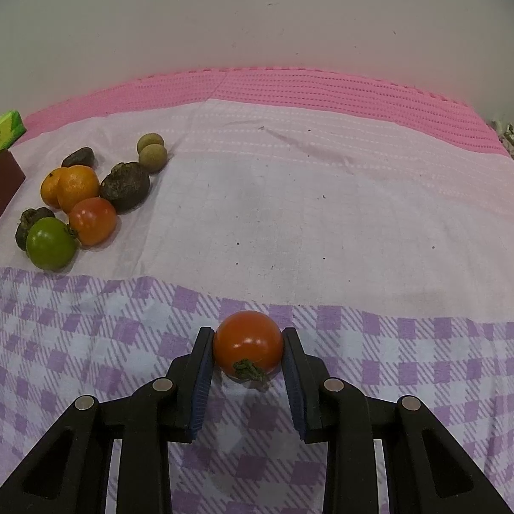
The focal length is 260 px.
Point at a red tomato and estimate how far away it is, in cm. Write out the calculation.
Pixel: (247, 347)
Opposite edges: (213, 345), (283, 347)
Span in pixels = sqrt((283 - 213)^2 + (347 - 345)^2) = 70 px
Physical span ≈ 2.9 cm
Depth = focal length * physical span / span in pixels = 260 * 2.9 / 70 = 10.8 cm
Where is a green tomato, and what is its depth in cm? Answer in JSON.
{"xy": [51, 243], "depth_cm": 13.4}
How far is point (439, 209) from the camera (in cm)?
16.6
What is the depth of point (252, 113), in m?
0.237
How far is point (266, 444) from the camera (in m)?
0.099
